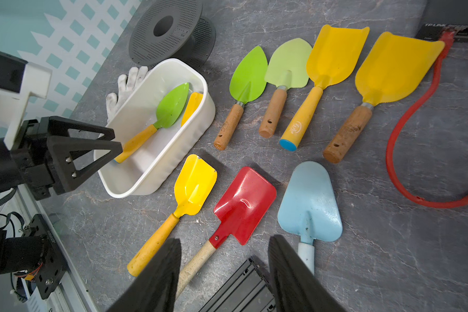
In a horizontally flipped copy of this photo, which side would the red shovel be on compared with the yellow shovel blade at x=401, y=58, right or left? right
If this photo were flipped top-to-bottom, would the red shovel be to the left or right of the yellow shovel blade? left
